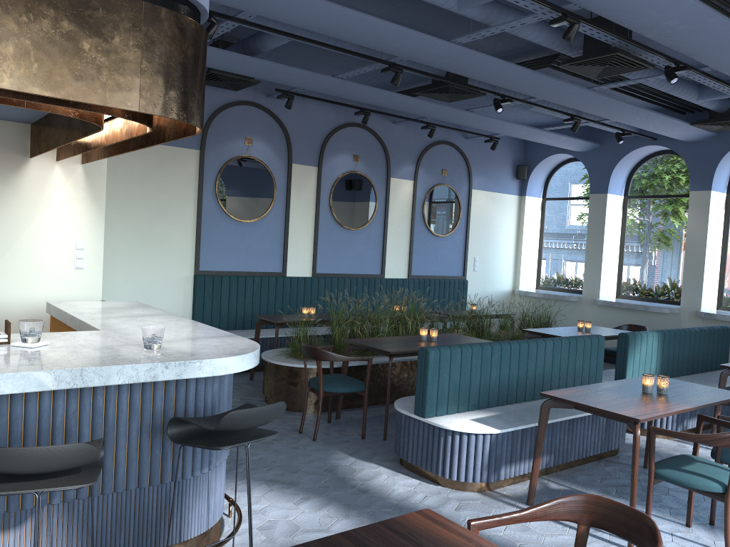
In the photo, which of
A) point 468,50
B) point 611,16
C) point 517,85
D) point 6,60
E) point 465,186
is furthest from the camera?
point 465,186

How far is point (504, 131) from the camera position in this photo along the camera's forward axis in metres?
9.08

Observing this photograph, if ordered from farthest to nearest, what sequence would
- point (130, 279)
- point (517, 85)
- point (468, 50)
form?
point (130, 279) > point (517, 85) > point (468, 50)

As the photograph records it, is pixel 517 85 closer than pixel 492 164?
Yes

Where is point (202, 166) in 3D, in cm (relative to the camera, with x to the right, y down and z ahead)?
(-199, -131, 774)

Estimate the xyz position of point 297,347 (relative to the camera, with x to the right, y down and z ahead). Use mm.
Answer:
(-690, 755, 6471)

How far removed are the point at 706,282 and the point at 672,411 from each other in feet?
19.4

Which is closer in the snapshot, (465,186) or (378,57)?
(378,57)

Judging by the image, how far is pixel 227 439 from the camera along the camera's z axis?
270 centimetres

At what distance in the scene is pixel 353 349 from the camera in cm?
589

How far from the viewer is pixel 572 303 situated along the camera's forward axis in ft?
34.6

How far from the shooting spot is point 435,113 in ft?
26.8

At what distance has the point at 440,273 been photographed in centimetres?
1035

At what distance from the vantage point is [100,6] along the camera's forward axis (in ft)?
9.03

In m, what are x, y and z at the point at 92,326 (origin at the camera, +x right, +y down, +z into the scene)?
(-1.56, 0.30, 3.61)

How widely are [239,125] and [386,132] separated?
2.42 meters

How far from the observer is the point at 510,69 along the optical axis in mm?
6143

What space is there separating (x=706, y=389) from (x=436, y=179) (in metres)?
6.22

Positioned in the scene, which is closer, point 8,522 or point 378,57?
point 8,522

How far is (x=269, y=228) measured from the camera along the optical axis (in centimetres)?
839

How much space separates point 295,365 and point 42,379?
3.66m

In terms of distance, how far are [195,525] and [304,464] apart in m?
1.58

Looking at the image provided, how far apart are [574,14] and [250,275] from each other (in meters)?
5.05
